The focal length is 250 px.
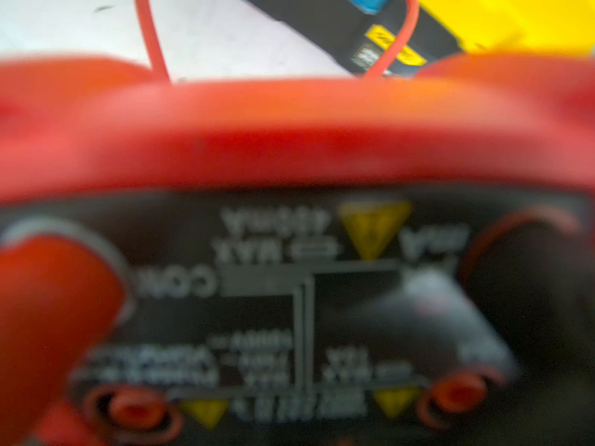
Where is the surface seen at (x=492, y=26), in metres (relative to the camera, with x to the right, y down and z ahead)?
(0.127, -0.119, 0.158)

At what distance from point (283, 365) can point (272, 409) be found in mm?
11

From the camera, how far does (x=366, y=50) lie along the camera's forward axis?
0.232 metres

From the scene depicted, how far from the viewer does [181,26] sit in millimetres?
244

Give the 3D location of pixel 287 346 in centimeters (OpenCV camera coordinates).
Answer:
(-0.2, 2.5, 5.5)

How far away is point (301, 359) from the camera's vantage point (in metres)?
0.056

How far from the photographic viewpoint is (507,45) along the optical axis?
0.544ft

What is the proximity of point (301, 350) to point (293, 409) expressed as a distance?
15 mm

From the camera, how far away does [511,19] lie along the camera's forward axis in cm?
15.3

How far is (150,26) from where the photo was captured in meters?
0.237

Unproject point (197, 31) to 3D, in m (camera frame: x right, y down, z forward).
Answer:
(-0.100, -0.181, 0.248)

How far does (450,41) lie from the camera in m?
0.176

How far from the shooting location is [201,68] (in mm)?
252

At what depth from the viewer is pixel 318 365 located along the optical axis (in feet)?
0.184
